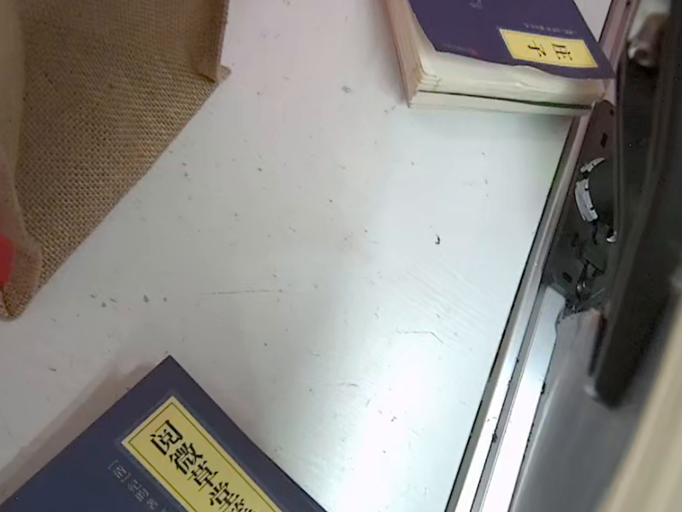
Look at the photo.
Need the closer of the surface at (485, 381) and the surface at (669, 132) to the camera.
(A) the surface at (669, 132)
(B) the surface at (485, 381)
(A) the surface at (669, 132)
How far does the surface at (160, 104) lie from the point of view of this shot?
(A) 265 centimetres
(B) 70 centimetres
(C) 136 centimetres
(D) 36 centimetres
(D) 36 centimetres
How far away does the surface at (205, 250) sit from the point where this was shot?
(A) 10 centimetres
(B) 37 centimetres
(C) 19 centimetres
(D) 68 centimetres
(B) 37 centimetres
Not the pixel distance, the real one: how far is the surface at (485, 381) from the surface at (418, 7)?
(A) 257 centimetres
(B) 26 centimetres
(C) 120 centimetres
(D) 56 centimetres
(B) 26 centimetres
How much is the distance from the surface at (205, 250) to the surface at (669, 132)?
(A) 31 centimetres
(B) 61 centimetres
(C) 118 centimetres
(A) 31 centimetres
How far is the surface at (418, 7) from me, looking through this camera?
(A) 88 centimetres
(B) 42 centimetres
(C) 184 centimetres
(B) 42 centimetres
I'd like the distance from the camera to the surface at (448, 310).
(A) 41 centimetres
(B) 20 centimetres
(A) 41 centimetres
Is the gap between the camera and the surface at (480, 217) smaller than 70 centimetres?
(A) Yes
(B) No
(A) Yes
